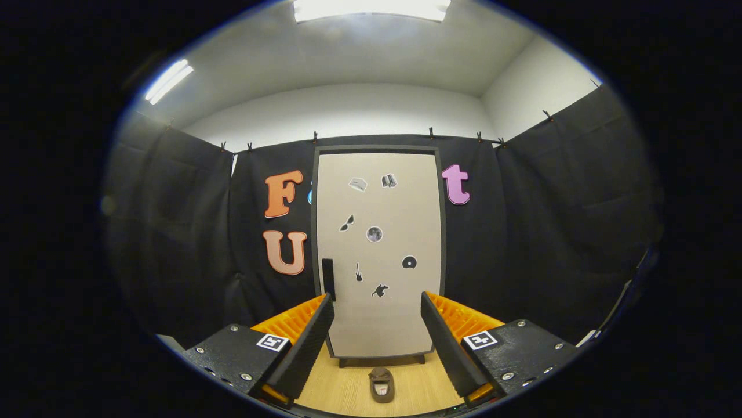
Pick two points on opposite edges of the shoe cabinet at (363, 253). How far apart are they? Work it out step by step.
Actual size ≈ 34.5 cm
Edge pixels: (317, 254), (445, 252)
Size in pixels = √((445 − 317)² + (254 − 252)²) = 128 px
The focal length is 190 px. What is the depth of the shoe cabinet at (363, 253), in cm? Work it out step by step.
Distance from the camera = focal length × actual size / size in pixels = 190 × 34.5 / 128 = 51.2 cm
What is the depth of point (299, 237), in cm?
97.5
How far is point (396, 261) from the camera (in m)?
0.48
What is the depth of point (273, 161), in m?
1.06
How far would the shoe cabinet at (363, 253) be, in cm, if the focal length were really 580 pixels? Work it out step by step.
Distance from the camera = focal length × actual size / size in pixels = 580 × 34.5 / 128 = 156.3 cm
